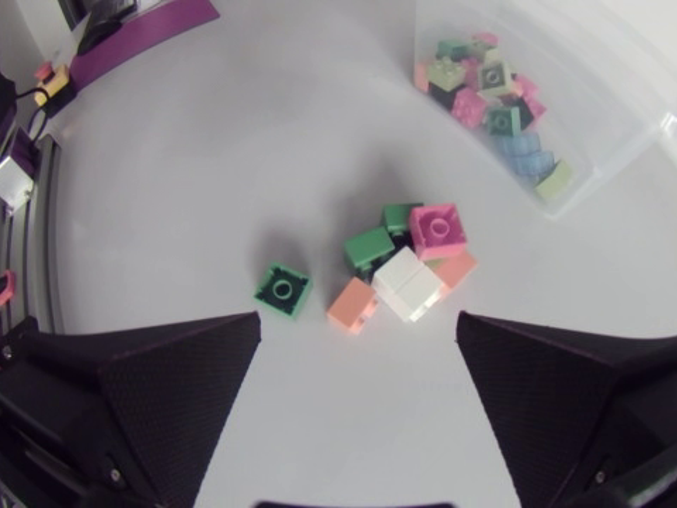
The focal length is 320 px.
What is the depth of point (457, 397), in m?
0.210
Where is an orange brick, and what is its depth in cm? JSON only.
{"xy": [354, 305], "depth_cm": 20.6}
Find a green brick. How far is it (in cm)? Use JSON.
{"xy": [282, 291], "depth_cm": 22.3}
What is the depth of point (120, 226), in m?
0.252
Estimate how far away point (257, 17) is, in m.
0.433
